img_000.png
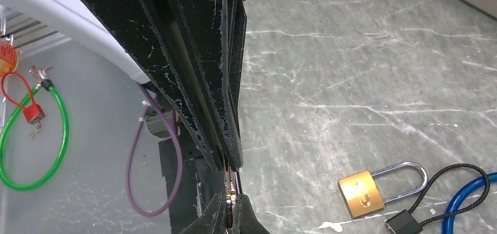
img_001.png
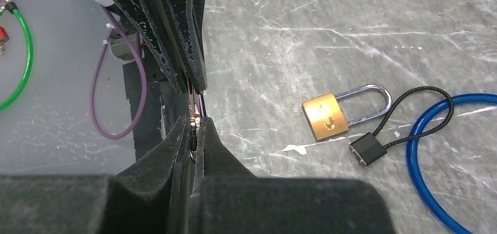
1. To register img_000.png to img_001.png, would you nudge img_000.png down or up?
Up.
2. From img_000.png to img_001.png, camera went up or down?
Down.
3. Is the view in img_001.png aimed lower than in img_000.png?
Yes.
